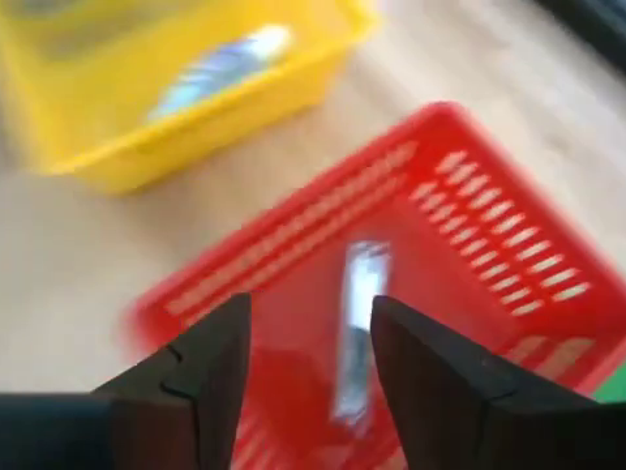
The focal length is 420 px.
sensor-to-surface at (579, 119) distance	25 cm
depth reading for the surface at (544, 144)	24 cm
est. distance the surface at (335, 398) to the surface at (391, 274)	6 cm
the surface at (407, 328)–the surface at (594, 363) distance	10 cm
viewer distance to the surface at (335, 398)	19 cm
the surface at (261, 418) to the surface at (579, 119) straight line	24 cm
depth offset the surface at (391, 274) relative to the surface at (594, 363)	6 cm
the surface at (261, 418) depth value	18 cm
